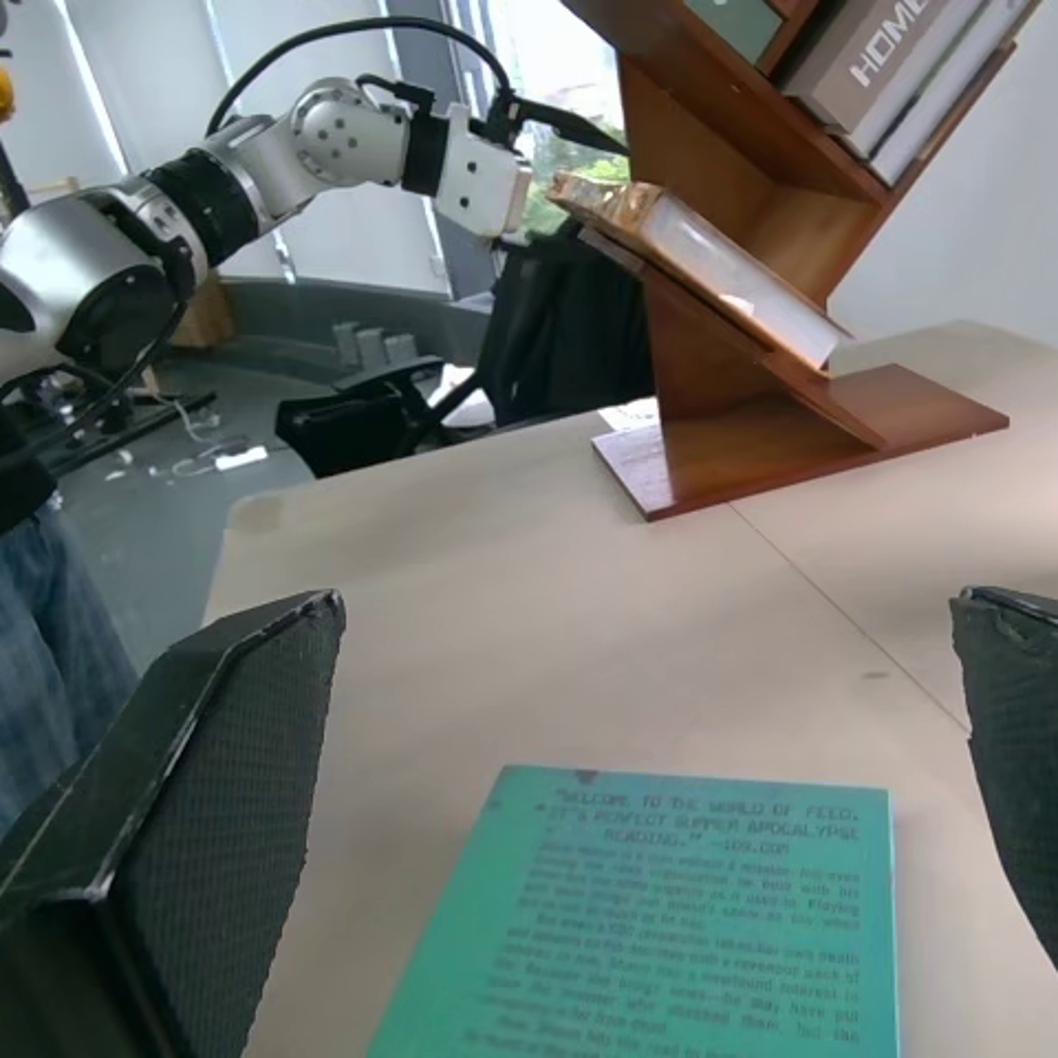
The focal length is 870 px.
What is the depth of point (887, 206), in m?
0.562
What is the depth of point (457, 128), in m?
0.490
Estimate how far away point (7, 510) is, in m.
0.731
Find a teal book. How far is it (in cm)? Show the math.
Location: (629, 915)
Opposite edges: (437, 912), (891, 912)
Size in pixels = 891 − 437 = 454 px
Real size ≈ 14.9 cm
Distance = focal length × real size / size in pixels = 870 × 14.9 / 454 = 28.6 cm
